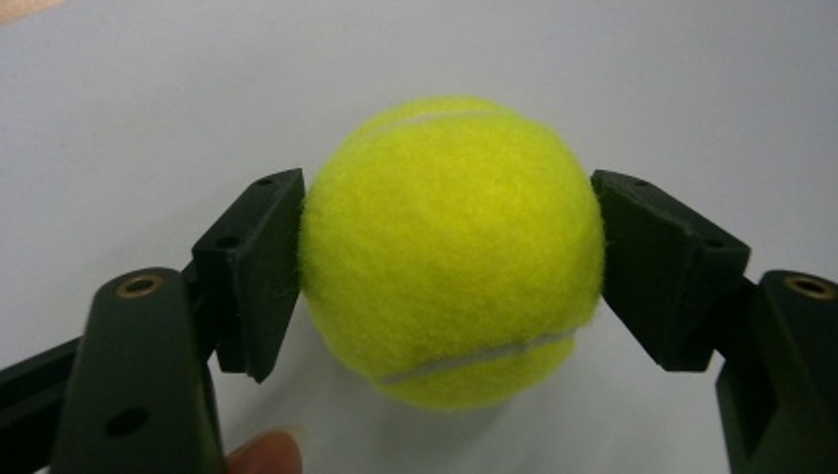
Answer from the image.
Prompt: how far away is the tennis ball from the camera in this shot
Reply in plain English.
Response: From the viewpoint of this photo, the tennis ball is 0.078 meters away.

Prompt: What gripper opening do I need for the tennis ball? Reply in plain English.
Response: The width of the tennis ball is 0.065 meters.

